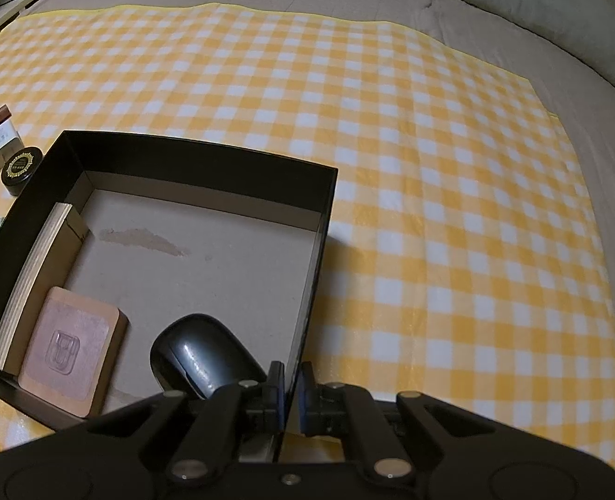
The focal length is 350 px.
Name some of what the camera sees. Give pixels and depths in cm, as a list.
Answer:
- black box (212, 165): 21.2 cm

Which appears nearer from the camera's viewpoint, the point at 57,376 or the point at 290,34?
the point at 57,376

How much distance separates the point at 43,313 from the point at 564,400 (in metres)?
0.398

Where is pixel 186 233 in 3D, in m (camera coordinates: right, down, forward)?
(-0.085, -0.013, 0.236)

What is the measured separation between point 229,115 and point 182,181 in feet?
0.372

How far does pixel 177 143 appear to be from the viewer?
0.200 m

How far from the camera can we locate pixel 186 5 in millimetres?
428

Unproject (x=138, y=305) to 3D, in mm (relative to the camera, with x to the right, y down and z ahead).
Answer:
(-112, 35, 208)

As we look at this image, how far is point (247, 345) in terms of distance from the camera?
20.6cm

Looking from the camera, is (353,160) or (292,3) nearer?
(353,160)

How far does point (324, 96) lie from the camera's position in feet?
1.083

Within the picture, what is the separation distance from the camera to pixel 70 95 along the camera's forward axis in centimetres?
30.7

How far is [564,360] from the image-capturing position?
8.72 inches

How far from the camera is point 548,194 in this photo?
0.314 m

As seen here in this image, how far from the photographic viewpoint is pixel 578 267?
27.2cm

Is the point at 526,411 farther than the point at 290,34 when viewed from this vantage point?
No

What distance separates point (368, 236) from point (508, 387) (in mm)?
155

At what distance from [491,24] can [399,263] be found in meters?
0.676
